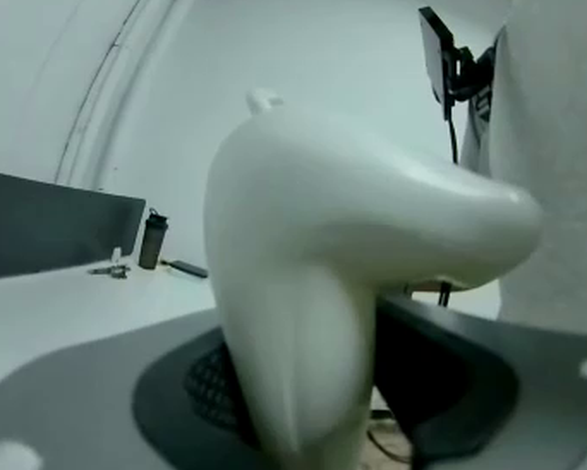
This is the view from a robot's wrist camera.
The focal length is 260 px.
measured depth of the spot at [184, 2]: 968 millimetres
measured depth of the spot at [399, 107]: 1059 millimetres
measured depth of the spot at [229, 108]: 1047 millimetres
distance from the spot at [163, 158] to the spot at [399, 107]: 1120 millimetres
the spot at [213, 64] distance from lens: 1038 millimetres
